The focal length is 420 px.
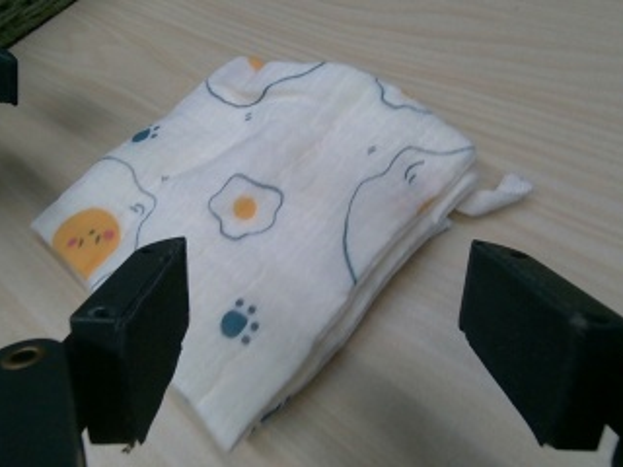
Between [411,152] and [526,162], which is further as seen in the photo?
[526,162]

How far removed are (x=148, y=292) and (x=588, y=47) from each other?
0.787 feet

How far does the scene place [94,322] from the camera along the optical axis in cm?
6.2

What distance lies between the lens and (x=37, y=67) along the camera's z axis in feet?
0.91

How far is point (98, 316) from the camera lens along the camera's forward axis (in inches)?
2.53

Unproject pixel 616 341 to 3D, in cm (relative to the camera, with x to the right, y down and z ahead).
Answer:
(4.7, 1.7, 6.8)

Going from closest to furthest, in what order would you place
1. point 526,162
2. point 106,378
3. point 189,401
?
1. point 106,378
2. point 189,401
3. point 526,162

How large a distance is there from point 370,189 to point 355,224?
0.59 inches

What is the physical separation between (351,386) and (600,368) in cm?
9.3

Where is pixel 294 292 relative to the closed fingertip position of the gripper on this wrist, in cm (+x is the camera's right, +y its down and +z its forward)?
(-0.7, 1.3, 4.2)

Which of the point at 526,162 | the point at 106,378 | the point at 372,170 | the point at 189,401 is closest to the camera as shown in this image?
the point at 106,378

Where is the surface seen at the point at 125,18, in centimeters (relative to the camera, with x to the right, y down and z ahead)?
(-13.3, -15.4, 29.2)

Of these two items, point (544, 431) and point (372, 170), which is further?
point (372, 170)

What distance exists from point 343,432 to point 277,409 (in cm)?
2.4

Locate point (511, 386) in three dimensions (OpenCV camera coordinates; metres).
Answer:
(0.039, 0.030, 0.084)

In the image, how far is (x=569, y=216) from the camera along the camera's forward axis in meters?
0.17

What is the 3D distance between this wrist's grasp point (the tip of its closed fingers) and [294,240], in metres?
0.05

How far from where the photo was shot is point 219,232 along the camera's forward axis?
173 mm

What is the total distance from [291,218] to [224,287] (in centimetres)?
3.7

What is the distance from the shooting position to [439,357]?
0.15 meters

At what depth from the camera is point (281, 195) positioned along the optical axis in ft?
0.57

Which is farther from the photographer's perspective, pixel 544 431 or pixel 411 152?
pixel 411 152

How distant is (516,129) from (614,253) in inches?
2.64

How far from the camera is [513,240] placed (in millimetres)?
170

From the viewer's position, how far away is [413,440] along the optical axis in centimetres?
13.9

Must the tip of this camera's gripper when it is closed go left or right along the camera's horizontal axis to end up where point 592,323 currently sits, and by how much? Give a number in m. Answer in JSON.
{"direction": "right", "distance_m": 0.042}

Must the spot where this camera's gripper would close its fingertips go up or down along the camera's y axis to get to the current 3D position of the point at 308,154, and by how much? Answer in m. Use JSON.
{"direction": "up", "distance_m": 0.041}
